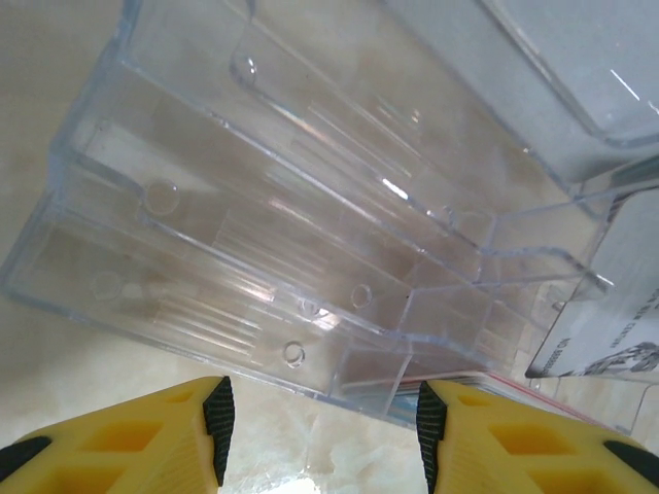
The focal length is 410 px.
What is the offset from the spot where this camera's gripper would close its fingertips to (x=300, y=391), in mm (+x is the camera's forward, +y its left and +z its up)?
(44, 9, -14)

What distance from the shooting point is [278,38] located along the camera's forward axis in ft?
0.428

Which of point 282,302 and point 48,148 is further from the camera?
point 282,302

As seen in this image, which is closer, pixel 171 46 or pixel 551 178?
pixel 171 46

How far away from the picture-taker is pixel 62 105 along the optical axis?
10.1 cm

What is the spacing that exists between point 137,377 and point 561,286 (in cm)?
21.0

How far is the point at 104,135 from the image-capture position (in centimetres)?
10.6

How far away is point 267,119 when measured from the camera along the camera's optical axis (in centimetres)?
12.9

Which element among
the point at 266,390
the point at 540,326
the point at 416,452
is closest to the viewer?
the point at 266,390

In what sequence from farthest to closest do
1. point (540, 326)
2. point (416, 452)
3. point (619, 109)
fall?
point (619, 109), point (540, 326), point (416, 452)

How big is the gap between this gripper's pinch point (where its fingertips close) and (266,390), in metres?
0.044

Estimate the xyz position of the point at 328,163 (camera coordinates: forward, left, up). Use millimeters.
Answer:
(141, -2, 30)

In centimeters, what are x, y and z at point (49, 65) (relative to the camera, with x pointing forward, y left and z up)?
(10.0, 6.8, 4.6)

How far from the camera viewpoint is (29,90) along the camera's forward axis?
0.321ft

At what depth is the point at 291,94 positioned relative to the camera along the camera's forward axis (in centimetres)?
13.3

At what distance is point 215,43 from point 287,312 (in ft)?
0.283

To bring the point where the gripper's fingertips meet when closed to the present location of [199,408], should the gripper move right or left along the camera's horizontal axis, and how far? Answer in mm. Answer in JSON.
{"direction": "left", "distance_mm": 23}

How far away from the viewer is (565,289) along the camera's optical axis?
22.0 cm

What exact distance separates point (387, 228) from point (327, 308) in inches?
1.53

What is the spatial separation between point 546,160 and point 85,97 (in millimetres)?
205

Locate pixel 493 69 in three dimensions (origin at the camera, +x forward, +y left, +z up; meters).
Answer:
(0.184, -0.079, 0.083)

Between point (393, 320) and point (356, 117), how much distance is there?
7.8 centimetres

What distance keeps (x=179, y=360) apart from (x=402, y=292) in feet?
0.282

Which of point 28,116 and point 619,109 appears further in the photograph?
point 619,109

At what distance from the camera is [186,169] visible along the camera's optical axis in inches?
4.61

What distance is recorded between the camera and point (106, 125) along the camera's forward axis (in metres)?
0.106

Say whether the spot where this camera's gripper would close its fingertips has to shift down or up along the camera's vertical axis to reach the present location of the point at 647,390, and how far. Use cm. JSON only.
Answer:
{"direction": "down", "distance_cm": 6.2}
